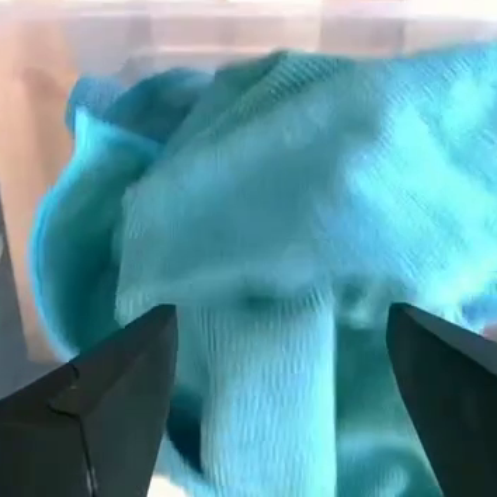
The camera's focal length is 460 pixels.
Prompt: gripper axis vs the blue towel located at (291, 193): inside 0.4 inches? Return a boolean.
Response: false

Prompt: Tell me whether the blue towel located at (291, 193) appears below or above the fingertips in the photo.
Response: The blue towel located at (291, 193) appears above the fingertips in the photo.

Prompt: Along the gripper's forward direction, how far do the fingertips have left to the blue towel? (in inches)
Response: 1.3 inches from the fingertips.

